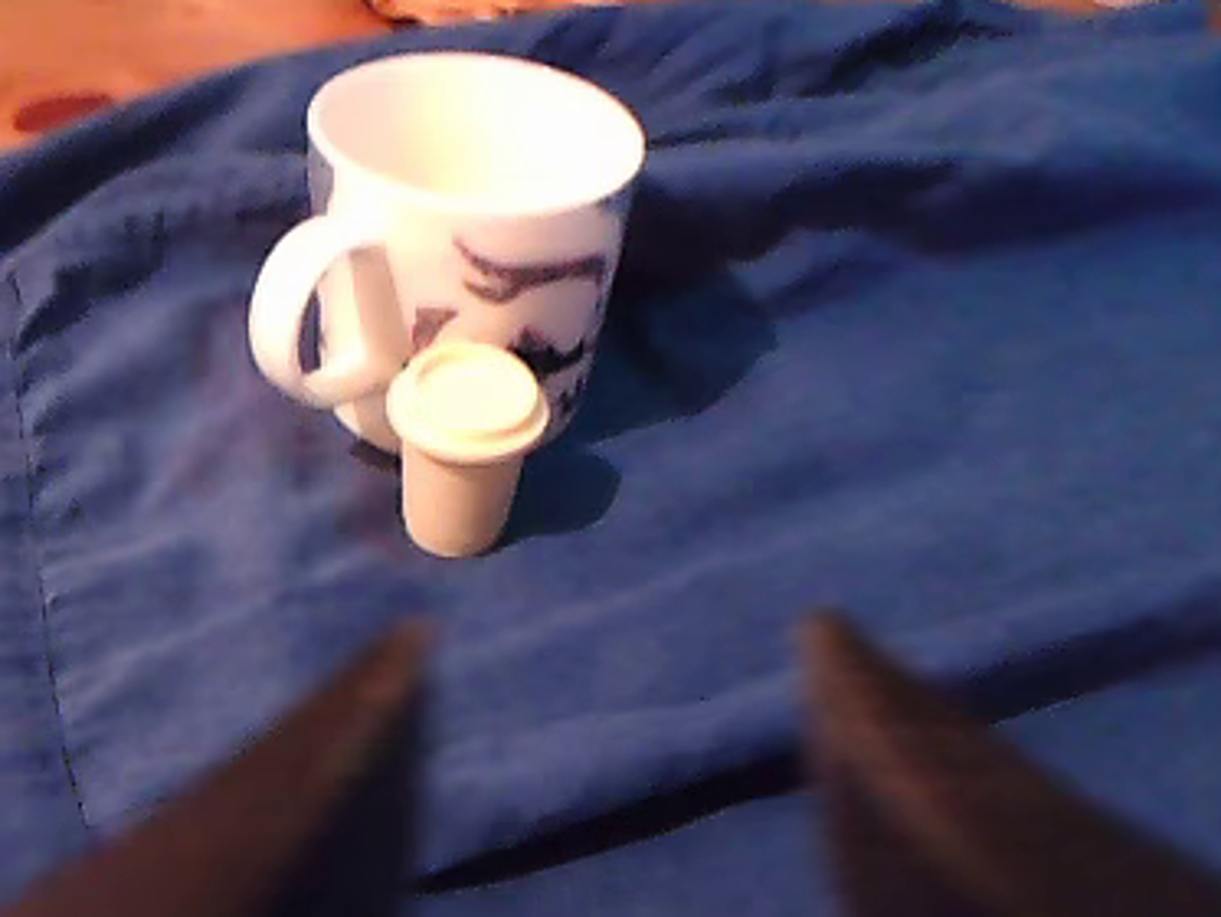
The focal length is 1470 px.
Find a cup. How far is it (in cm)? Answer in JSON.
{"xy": [473, 175], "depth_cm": 40.2}
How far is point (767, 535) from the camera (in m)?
0.364
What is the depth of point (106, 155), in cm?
42.6
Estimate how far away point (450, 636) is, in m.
0.323
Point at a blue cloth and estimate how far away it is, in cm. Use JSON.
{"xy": [1127, 358], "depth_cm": 45.1}
